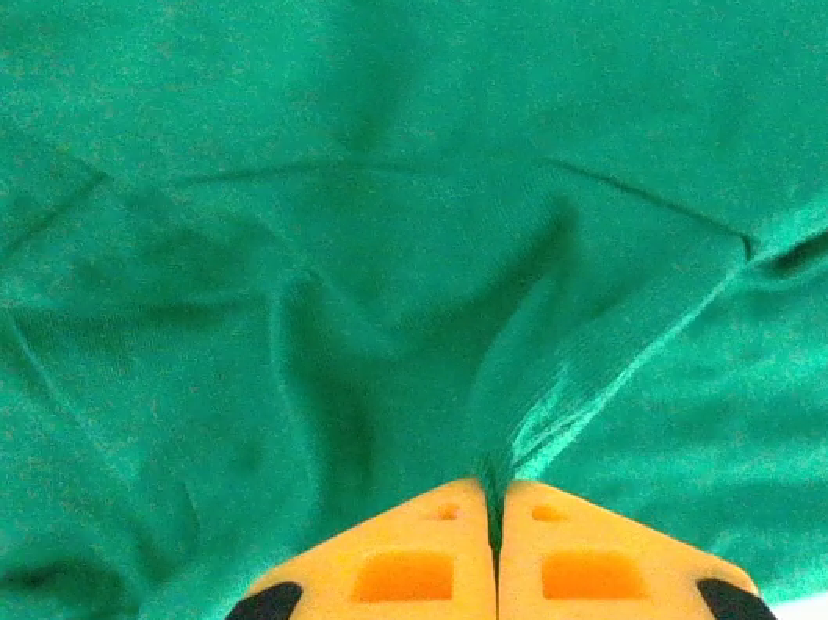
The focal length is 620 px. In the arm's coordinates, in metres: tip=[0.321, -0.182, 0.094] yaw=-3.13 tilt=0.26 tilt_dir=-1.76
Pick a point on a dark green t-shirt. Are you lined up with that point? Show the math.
Dark green t-shirt: pixel (658, 140)
Where the gripper would land: (482, 377)
Error right in the picture ≈ 0.045 m
Error up in the picture ≈ 0.056 m
Picture right, in the arm's axes = (cos(yaw), sin(yaw)) = (cos(-3.13), sin(-3.13)) = (-1.000, -0.012)
Picture up, in the arm's axes = (-sin(yaw), cos(yaw)) = (0.012, -1.000)
Move = error right × picture right + error up × picture up = 0.045 × (-1.000, -0.012) + 0.056 × (0.012, -1.000) = (-0.044, -0.057) m
Target = tip + move = (0.321, -0.182) + (-0.044, -0.057) = (0.277, -0.239) m
Distance to move = √((-0.044)² + (-0.057)²) = 0.072 m
Lined up (within 0.02 m)? 0.072 ≥ 0.02, so no
